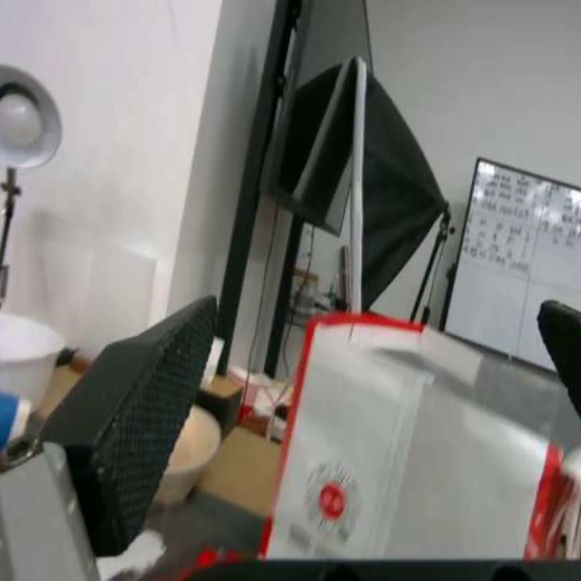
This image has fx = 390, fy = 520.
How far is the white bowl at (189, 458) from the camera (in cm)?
60.7
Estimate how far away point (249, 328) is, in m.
1.213
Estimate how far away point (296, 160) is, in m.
0.966
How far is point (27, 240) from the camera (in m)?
0.905
